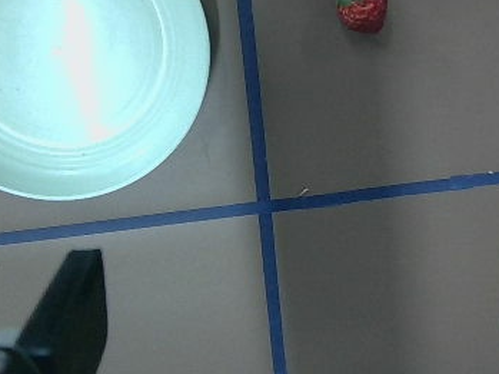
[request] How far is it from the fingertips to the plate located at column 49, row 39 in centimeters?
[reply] 32.2
